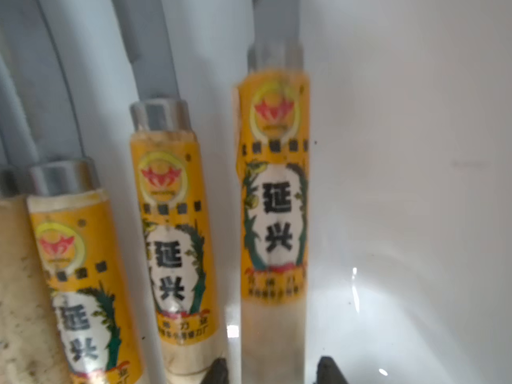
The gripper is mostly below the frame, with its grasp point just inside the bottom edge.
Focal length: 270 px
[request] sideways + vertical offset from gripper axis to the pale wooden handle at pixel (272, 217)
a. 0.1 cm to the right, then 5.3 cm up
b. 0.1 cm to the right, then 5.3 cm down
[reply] a
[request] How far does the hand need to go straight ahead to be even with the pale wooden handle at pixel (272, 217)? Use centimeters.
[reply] 1.1 cm
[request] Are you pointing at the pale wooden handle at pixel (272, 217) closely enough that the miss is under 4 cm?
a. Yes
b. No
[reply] b
